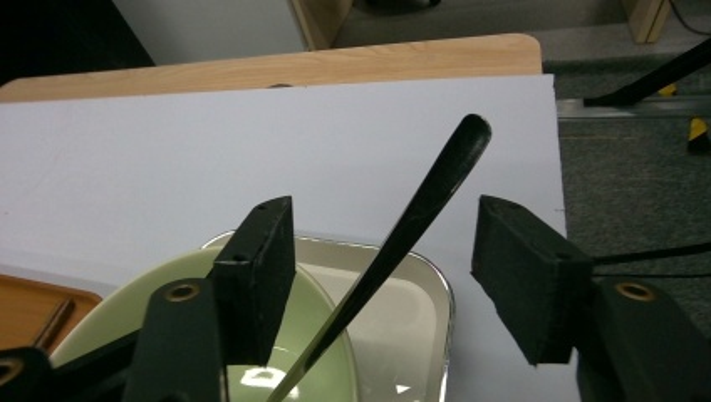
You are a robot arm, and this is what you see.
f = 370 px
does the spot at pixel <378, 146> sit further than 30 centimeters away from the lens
No
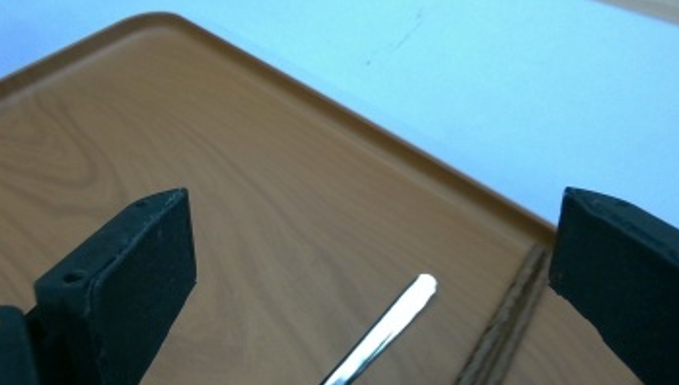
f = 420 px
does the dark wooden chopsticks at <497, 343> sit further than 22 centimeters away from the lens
No
